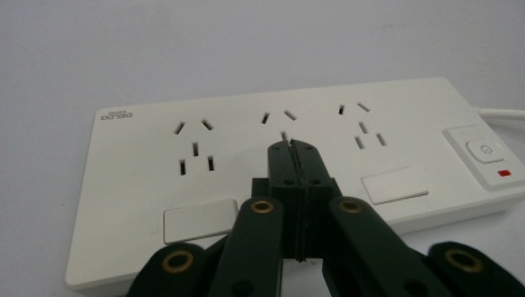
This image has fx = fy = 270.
From this vantage point, how far off is the power strip at pixel (416,157)?

Roughly 13.4 cm from the viewpoint.

What distance separates the switch at pixel (398,185) from the power strip at pixel (416,157)?

Straight line: 2.2 cm.

will need to grip the switch at pixel (398,185), how wide is it

Around 1.4 cm across.

